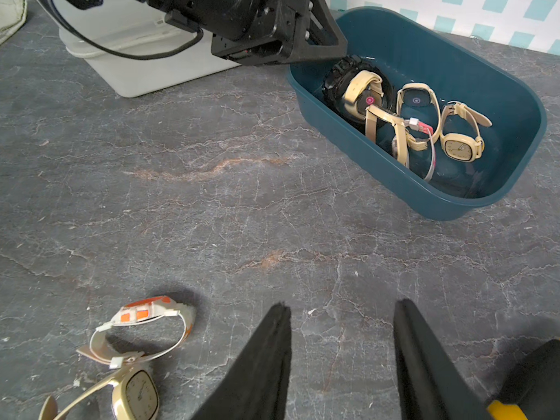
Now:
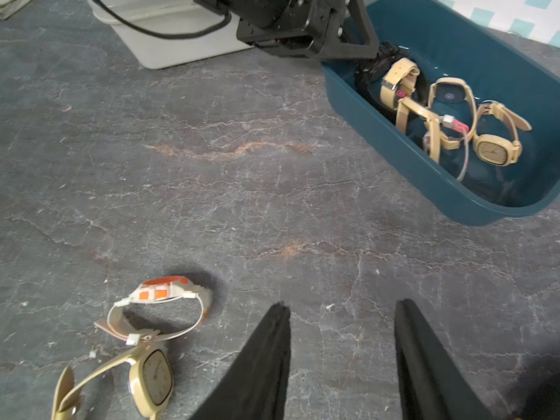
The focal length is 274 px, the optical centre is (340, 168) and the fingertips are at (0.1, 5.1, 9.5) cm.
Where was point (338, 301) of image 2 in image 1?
[319, 306]
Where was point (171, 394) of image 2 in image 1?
[157, 414]
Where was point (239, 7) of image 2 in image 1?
[210, 22]
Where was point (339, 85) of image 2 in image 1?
[309, 100]
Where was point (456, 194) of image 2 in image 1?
[424, 193]
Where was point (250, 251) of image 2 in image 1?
[231, 265]
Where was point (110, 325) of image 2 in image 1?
[93, 351]
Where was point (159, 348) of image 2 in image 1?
[143, 369]
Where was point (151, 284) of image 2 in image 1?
[132, 306]
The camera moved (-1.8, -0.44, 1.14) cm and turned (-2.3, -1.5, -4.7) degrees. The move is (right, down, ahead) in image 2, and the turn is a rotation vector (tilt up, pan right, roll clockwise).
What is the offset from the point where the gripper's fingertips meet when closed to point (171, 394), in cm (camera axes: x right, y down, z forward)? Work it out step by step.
In image 1: (157, 414)
Lens distortion: small
Corrected for the turn = (157, 414) rotated by (2.3, 1.5, 4.7) degrees = (155, 376)
Shift in y = 376 − 394 = -18 px
Pixels from centre = 376 − 168 = 208 px
Depth = (focal length × move down − pixels from centre × move ahead) ÷ shift = (274 × (-0.44) − 208 × 1.14) ÷ (-18) = (-120.56 − 237.12) ÷ (-18) = -357.68 ÷ (-18) = 19.9 cm
Right of the camera ≈ -12.3 cm
Down from the camera ≈ 15.4 cm
Offset = (right, down, depth) − fingertips = (-12.3, 15.4, 19.9) − (0.1, 5.1, 9.5) = (-12.4, 10.3, 10.4) cm
Between the fingers? no
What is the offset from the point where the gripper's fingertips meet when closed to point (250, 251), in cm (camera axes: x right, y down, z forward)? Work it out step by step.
In image 1: (231, 265)
Lens distortion: small
Corrected for the turn = (231, 265) rotated by (2.3, 1.5, 4.7) degrees = (234, 243)
Shift in x = 234 − 250 = -16 px
Pixels from centre = 234 − 340 = -106 px
Depth = (focal length × move right − pixels from centre × move ahead) ÷ shift = (274 × (-1.8) − (-106) × 1.14) ÷ (-16) = (-493.2 − (-120.84)) ÷ (-16) = -372.36 ÷ (-16) = 23.3 cm
Right of the camera ≈ -7.6 cm
Down from the camera ≈ 6.5 cm
Offset = (right, down, depth) − fingertips = (-7.6, 6.5, 23.3) − (0.1, 5.1, 9.5) = (-7.7, 1.4, 13.8) cm
Between the fingers? no
